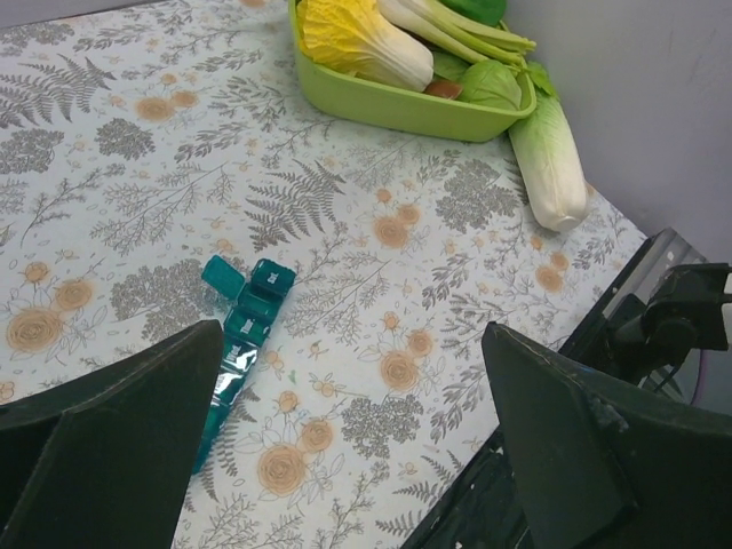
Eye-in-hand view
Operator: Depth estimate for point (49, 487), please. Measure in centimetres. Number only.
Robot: 6.6
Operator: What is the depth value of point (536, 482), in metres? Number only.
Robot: 0.107
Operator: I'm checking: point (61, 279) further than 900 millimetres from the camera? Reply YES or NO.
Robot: NO
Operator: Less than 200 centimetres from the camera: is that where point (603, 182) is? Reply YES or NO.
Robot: YES
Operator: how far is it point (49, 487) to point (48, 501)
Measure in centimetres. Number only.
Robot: 0.2
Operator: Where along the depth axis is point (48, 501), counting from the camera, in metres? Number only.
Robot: 0.066
